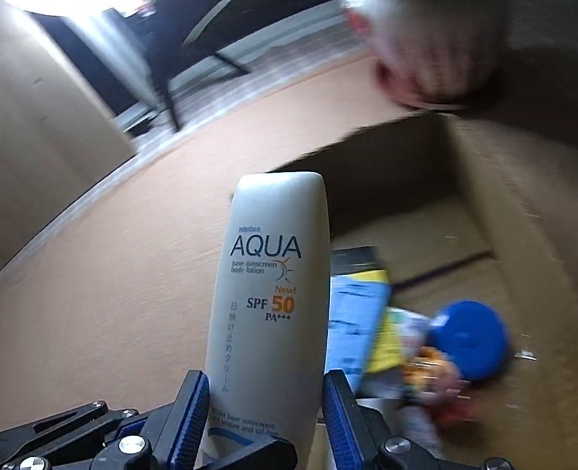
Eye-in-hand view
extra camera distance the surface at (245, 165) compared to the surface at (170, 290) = 5.7 cm
